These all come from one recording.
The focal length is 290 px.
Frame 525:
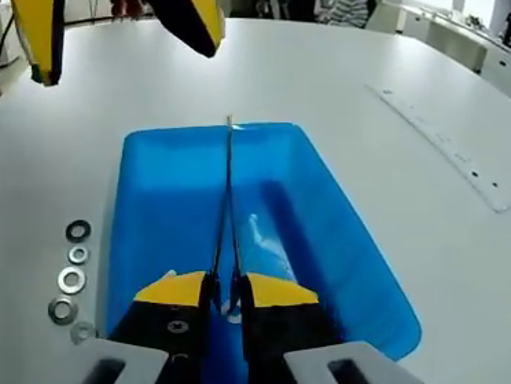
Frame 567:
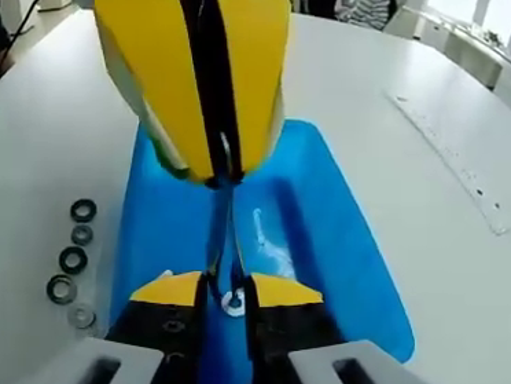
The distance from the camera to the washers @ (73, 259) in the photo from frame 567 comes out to 150 mm.
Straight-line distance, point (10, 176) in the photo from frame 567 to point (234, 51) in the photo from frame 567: 224 mm.
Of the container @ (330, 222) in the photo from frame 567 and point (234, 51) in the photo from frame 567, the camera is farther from the container @ (330, 222) in the photo from frame 567.
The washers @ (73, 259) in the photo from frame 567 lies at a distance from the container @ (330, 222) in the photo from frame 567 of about 159 mm.
